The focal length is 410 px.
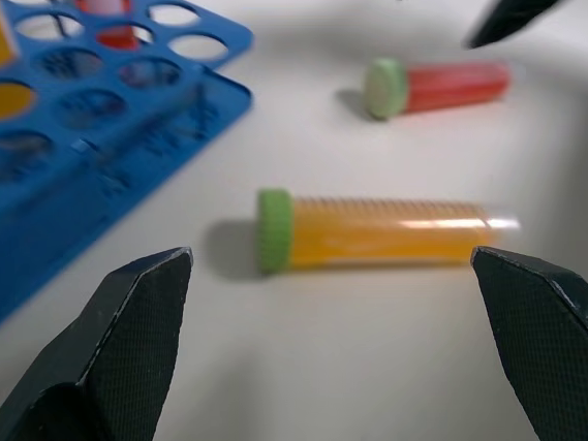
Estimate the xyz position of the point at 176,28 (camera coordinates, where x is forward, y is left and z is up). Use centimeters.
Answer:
(21.4, 6.2, 10.1)

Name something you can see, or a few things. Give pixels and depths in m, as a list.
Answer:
- yellow tube (373, 230): 0.169 m

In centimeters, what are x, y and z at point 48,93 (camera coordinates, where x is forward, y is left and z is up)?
(16.8, 10.2, 5.3)

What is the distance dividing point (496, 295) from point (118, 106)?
0.16m

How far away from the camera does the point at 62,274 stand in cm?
16.3

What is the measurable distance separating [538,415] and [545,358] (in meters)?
0.01

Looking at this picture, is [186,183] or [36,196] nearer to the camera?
[36,196]

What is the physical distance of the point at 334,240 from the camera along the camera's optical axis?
0.17 m

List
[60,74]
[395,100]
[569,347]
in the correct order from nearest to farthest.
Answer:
[569,347]
[60,74]
[395,100]

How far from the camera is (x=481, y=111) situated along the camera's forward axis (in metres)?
0.28

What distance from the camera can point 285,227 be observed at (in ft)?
0.52

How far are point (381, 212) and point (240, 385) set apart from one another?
88 mm

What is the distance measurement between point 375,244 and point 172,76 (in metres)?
0.12

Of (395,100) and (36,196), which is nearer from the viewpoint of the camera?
(36,196)

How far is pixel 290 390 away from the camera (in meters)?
0.14

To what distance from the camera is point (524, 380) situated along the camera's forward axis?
0.256ft

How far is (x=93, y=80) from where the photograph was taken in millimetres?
178

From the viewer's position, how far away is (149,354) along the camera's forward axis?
2.87 inches
